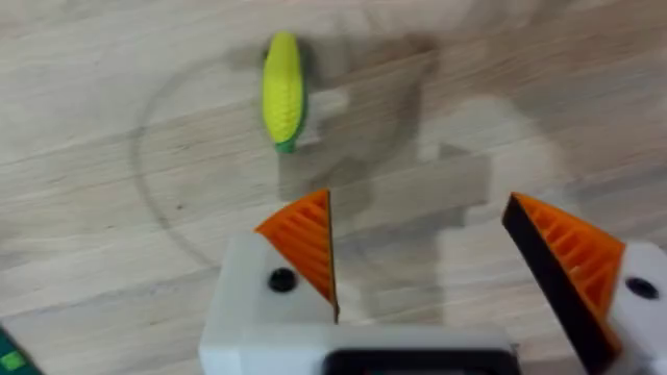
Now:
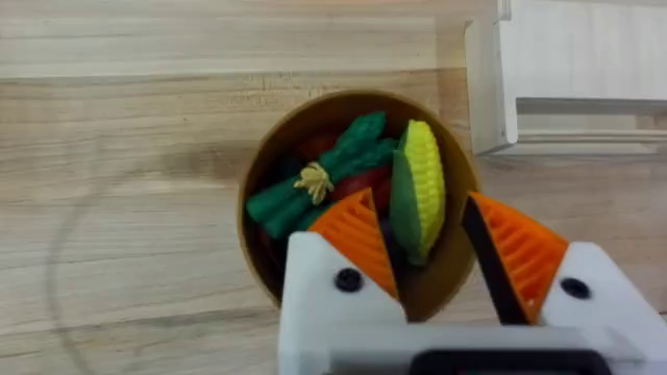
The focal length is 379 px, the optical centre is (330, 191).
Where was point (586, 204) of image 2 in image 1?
out of view
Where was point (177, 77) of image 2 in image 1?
out of view
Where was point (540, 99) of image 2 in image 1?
out of view
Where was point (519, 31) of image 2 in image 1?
out of view
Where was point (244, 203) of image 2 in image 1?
out of view
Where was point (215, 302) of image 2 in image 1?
out of view
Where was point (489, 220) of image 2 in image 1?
on the gripper
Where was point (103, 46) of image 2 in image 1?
out of view
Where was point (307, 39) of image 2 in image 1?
out of view
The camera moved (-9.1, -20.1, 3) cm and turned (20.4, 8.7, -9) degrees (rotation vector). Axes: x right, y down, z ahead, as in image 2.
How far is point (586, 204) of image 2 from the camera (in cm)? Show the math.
Match in image 1: out of view, so can't triangulate
Depth by eye ~ 33.9 cm
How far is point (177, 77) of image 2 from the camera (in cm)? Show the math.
Match in image 1: out of view, so can't triangulate
Depth by eye ~ 29.9 cm
